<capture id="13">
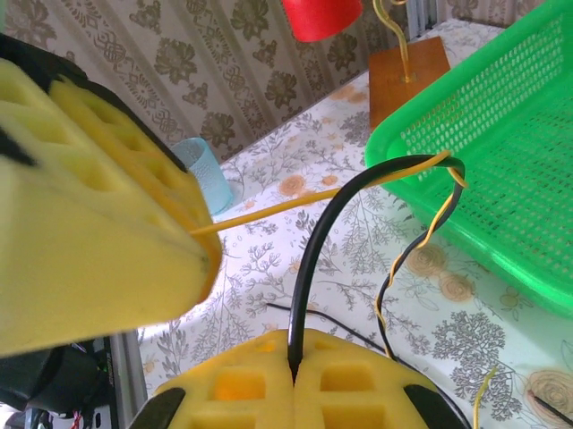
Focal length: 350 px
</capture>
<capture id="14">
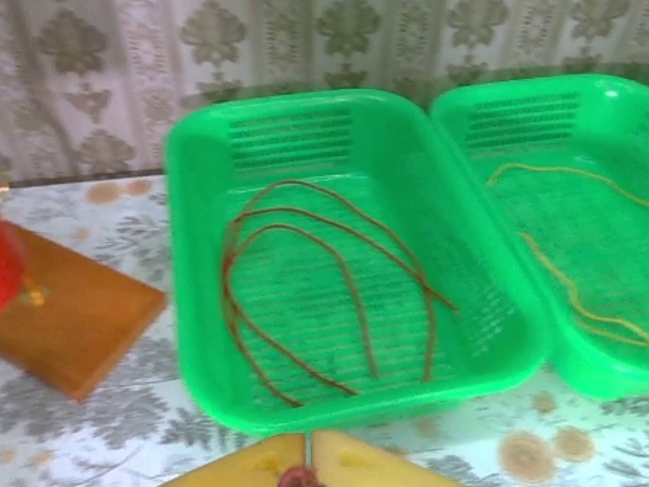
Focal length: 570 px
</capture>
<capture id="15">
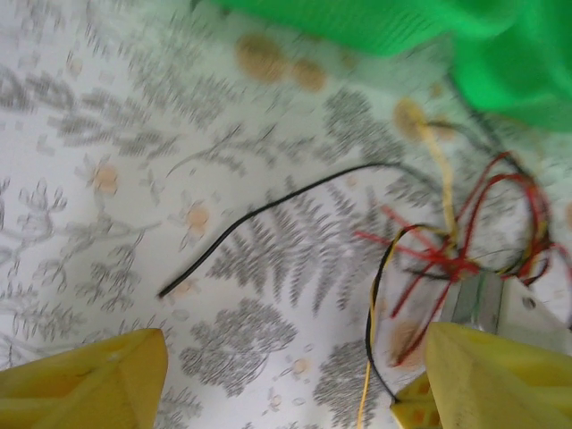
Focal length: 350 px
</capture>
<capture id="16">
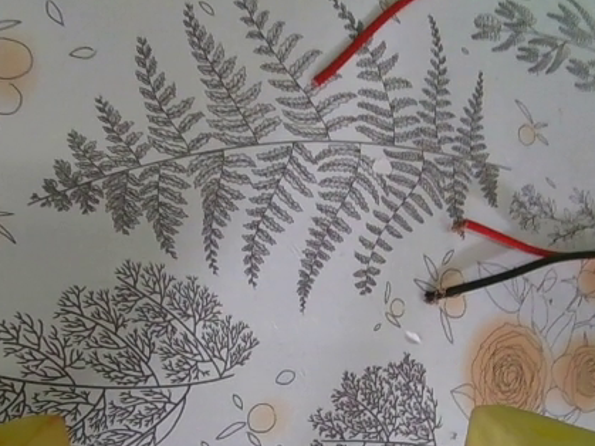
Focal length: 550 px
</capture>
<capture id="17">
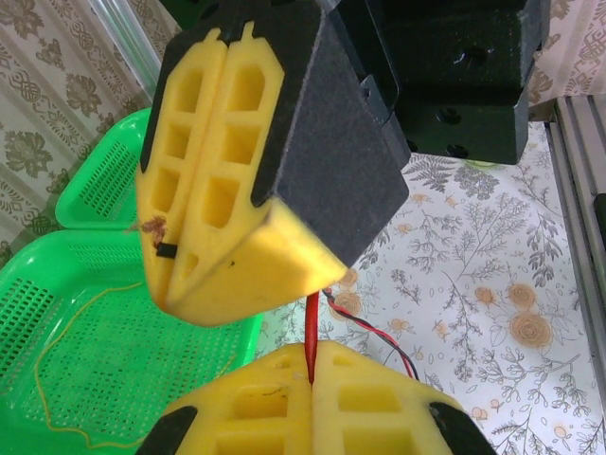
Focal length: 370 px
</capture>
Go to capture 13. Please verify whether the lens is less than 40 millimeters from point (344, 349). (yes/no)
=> No
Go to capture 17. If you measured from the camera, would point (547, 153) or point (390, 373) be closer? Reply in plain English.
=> For point (547, 153) versus point (390, 373), closer to the camera is point (390, 373).
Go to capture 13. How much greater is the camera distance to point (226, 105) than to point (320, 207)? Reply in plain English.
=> Measured from the camera, point (226, 105) sits behind point (320, 207) by 175 millimeters.
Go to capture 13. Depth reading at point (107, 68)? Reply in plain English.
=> The distance from the camera to point (107, 68) is 514 millimeters.
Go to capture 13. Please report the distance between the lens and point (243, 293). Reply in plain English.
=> Measured from the camera, point (243, 293) is 410 millimeters away.
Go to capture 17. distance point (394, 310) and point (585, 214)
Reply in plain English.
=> The Euclidean distance from point (394, 310) to point (585, 214) measures 272 millimeters.
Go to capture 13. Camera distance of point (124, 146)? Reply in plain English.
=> Point (124, 146) lies at roughly 88 millimeters from the camera.
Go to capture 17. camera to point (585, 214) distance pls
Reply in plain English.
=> Point (585, 214) sits 457 millimeters from the camera.
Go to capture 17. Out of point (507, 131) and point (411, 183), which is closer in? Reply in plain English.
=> Between point (411, 183) and point (507, 131), the nearer to the camera turns out to be point (507, 131).
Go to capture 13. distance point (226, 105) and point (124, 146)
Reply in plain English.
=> The vector from point (226, 105) to point (124, 146) has a length of 573 millimeters.
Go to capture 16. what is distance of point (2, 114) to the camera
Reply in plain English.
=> Relative to the camera, point (2, 114) sits at a depth of 136 millimeters.
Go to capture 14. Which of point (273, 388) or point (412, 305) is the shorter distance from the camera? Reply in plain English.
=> Of point (273, 388) and point (412, 305), the camera is closer to point (273, 388).
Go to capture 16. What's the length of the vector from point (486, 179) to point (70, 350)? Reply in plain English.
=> The estimated distance from point (70, 350) to point (486, 179) is 152 millimeters.
